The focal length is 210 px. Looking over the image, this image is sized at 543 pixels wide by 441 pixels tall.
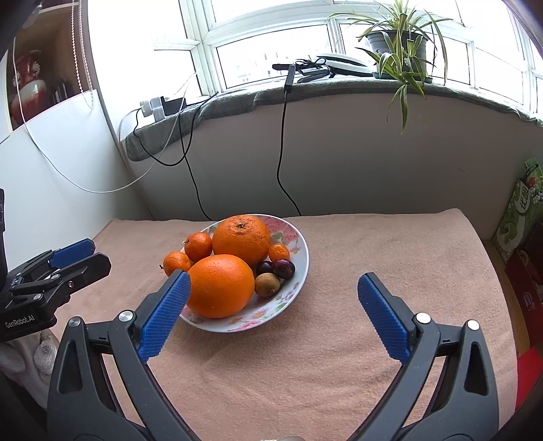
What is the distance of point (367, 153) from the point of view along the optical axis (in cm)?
37.3

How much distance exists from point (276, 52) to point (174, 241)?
1095 mm

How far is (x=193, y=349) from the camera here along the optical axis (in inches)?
7.24

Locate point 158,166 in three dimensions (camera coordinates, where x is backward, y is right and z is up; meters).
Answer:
(-0.497, -0.308, 0.131)

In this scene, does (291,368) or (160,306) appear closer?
(160,306)

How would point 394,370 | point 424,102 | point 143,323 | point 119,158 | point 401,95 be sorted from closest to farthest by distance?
point 143,323 → point 394,370 → point 401,95 → point 424,102 → point 119,158

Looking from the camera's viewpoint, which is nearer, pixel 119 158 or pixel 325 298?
pixel 325 298

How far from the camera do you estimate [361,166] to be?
0.392 metres

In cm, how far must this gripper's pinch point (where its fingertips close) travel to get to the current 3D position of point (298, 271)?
9.5

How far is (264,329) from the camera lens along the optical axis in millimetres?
195

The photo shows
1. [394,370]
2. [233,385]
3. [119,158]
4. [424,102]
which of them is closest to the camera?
[394,370]

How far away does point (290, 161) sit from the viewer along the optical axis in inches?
16.46

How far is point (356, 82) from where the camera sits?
30.0 centimetres

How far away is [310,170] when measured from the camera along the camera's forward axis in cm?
42.0

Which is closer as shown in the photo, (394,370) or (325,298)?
(394,370)

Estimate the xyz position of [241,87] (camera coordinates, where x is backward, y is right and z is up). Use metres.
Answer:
(-1.012, -0.174, 0.717)

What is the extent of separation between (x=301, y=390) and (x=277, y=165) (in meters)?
0.391

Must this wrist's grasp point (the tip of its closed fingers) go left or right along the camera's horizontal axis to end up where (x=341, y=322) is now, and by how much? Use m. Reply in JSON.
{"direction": "right", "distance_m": 0.069}

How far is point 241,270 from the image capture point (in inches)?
7.63

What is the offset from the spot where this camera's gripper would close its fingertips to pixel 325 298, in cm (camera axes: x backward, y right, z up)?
(-8.1, 5.7, -5.5)

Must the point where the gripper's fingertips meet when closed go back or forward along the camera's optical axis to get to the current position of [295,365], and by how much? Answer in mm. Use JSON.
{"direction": "forward", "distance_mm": 28}

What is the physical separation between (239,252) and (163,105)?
466mm

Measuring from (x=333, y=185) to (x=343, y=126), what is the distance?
0.424ft

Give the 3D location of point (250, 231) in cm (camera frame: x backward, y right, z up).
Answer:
(-23.9, -2.5, -1.9)

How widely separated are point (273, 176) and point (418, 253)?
322mm

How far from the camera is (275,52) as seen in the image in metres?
0.891

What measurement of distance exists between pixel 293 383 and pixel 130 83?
848 mm
